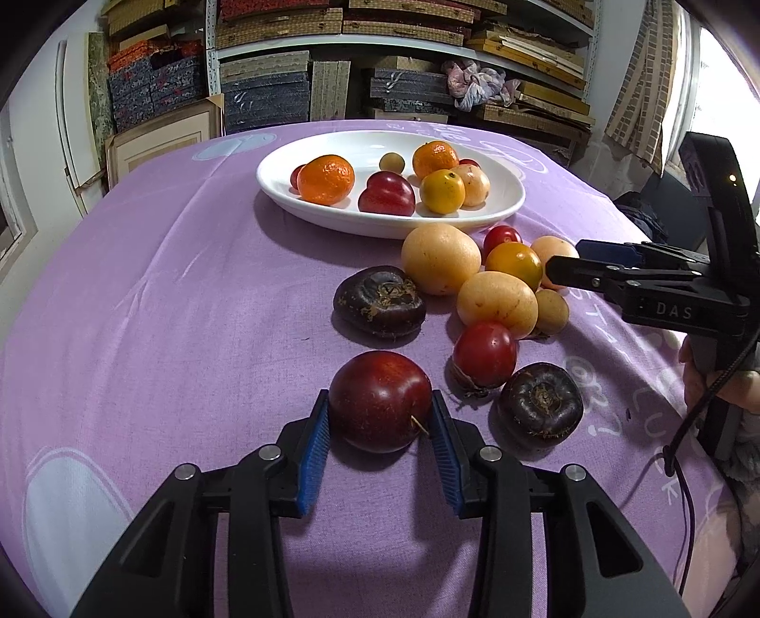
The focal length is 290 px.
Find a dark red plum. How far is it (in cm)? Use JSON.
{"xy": [380, 402], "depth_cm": 9.6}
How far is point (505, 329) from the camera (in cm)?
13.0
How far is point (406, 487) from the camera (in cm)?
10.8
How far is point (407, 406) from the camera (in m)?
0.099
